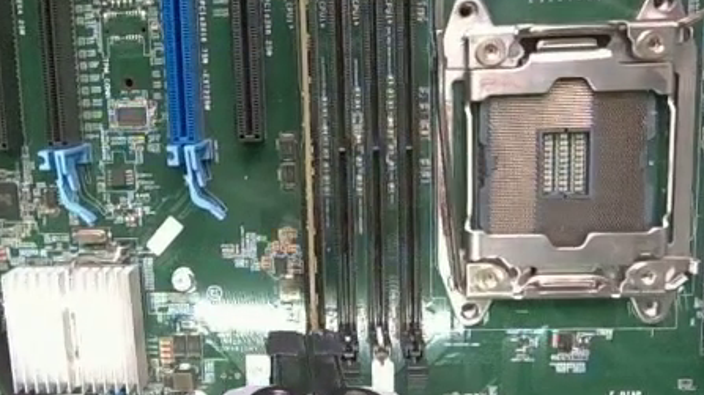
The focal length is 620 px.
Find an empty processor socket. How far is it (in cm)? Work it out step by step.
Location: (567, 161)
Endpoints: (567, 24), (567, 296)
Size in the image = 296 - 24 = 272 px
True size: about 8.4 cm
Distance = focal length * true size / size in the image = 620 * 8.4 / 272 = 19.1 cm
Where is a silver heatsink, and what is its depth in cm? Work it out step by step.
Location: (76, 326)
Endpoints: (7, 330), (142, 325)
Size in the image = sqrt((142 - 7)^2 + (330 - 325)^2) = 135 px
True size: about 4.5 cm
Distance = focal length * true size / size in the image = 620 * 4.5 / 135 = 20.7 cm
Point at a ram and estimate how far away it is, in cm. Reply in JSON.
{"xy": [306, 107], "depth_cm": 19.3}
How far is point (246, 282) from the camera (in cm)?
20.7
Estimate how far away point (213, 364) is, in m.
0.21
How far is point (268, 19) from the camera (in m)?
0.20
